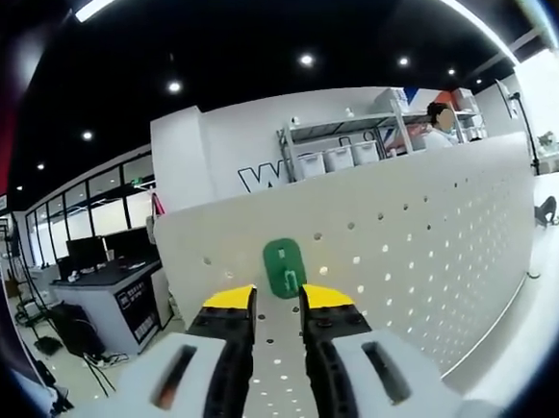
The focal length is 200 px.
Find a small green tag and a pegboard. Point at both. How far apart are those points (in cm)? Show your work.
Small green tag: pixel (284, 264), depth ~ 13.2 cm
Pegboard: pixel (420, 234), depth ~ 13.7 cm
Difference in the image plane ~ 11.9 cm
Depth difference = 13.7 - 13.2 = 0.5 cm
Total distance = sqrt(difference in the image plane**2 + depth difference**2) = sqrt(11.9**2 + 0.5**2) = 11.9 cm
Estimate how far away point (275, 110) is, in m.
2.678
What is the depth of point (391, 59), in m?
2.373
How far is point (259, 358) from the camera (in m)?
0.127
